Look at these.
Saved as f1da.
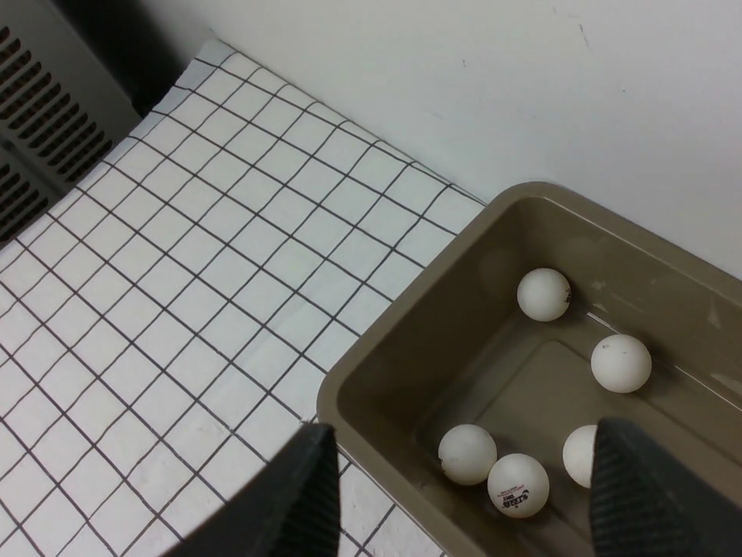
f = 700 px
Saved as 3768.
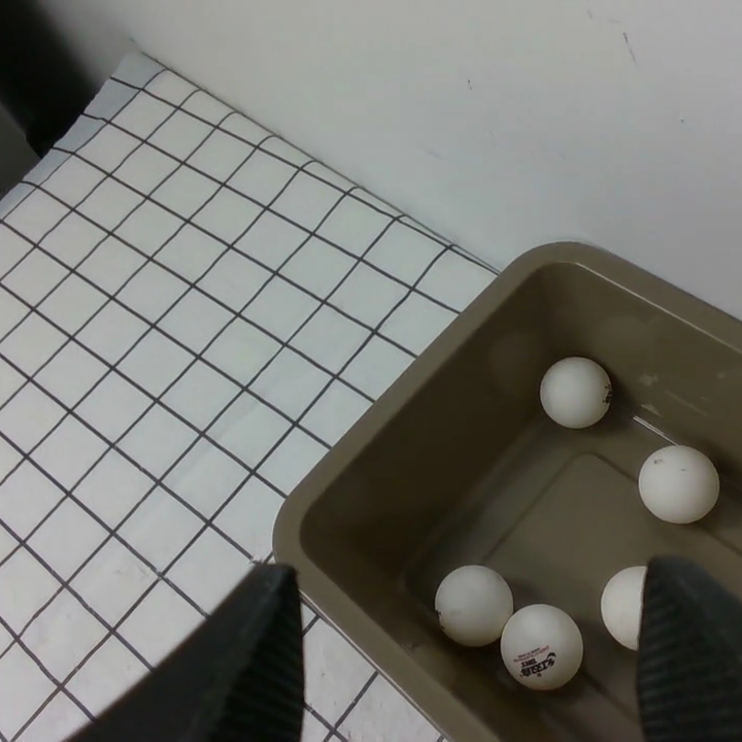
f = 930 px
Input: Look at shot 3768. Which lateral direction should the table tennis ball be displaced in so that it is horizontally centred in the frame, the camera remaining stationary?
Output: Left
